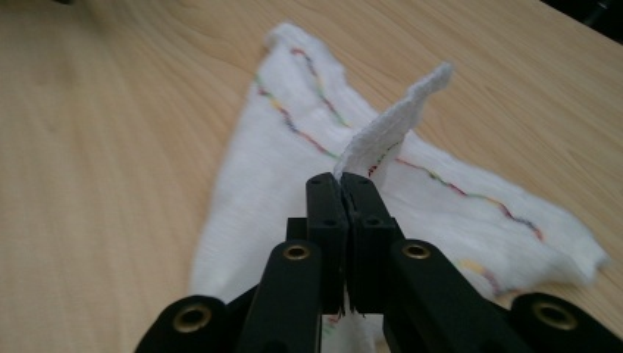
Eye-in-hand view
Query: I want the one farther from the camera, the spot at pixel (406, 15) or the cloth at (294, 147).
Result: The spot at pixel (406, 15), I'd say.
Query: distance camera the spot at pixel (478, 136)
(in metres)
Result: Estimated at 0.227 m.
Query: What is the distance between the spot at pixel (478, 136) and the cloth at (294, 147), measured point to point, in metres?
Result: roughly 0.134 m
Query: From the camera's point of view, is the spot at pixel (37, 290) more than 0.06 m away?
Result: Yes.
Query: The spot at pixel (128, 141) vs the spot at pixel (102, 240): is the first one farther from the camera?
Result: Yes.
